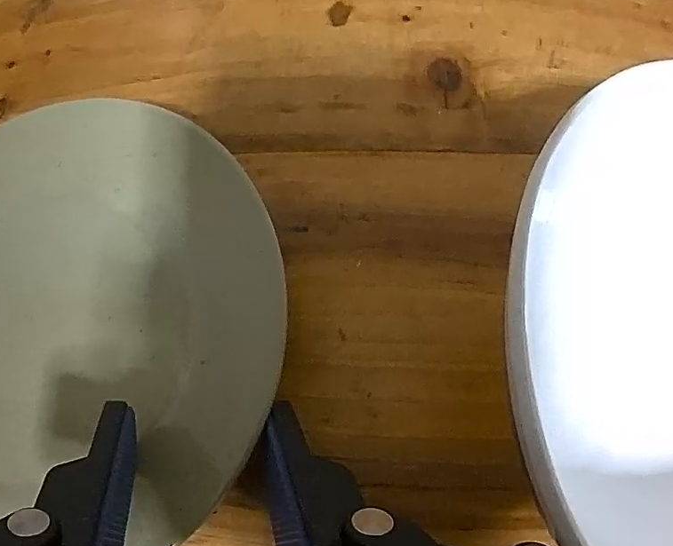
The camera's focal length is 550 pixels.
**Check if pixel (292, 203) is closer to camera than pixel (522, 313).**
No

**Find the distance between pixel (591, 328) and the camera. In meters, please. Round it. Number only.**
0.08

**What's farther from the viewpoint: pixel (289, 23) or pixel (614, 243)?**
pixel (289, 23)

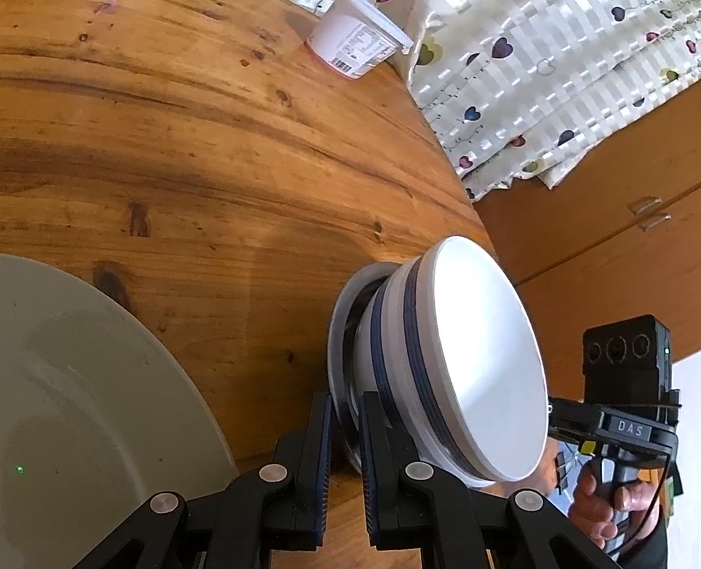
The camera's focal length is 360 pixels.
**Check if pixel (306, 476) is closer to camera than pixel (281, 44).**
Yes

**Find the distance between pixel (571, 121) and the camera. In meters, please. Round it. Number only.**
0.77

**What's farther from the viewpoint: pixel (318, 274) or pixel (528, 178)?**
pixel (528, 178)

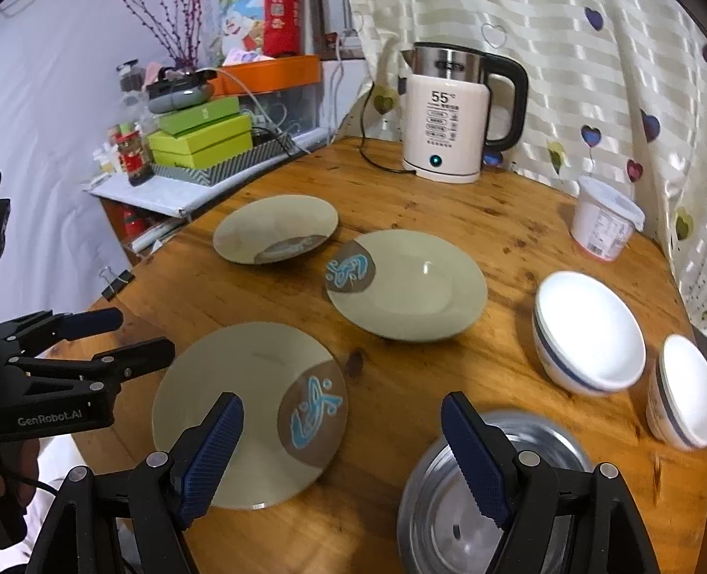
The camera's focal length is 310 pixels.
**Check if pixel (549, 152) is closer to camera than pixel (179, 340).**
No

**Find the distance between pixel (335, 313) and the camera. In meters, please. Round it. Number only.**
0.27

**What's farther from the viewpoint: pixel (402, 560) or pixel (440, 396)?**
pixel (440, 396)

